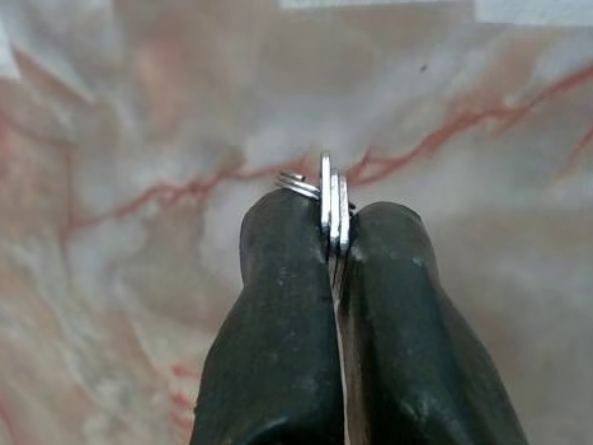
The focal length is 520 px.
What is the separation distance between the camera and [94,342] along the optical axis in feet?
0.944

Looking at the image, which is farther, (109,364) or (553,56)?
(109,364)

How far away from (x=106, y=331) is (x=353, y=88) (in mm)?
193

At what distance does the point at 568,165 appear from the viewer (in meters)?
0.166

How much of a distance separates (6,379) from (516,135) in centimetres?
33.6

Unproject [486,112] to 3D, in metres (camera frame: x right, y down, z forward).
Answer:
(0.062, -0.036, 0.166)

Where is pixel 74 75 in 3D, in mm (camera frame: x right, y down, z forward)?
(-92, -61, 210)

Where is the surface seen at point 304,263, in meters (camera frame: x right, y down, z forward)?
(0.001, 0.006, 0.074)

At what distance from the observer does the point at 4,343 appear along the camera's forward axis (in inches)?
12.51

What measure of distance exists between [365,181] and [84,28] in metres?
0.125

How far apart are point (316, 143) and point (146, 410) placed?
20.1 cm

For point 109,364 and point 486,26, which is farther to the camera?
point 109,364

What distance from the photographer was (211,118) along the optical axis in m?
0.199

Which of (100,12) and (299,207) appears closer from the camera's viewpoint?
(299,207)

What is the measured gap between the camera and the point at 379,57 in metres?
0.169

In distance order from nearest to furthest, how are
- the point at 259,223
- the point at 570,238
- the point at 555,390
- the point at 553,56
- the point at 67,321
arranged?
1. the point at 259,223
2. the point at 553,56
3. the point at 570,238
4. the point at 555,390
5. the point at 67,321

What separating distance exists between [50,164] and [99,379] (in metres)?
0.135

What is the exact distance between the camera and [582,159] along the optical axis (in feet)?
0.538

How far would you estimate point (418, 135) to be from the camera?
17.6 centimetres

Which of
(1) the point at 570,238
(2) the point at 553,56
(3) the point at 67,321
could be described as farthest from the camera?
(3) the point at 67,321

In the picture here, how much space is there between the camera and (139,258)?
0.809 feet

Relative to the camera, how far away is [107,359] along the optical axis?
0.954 ft

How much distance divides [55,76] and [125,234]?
0.249 feet
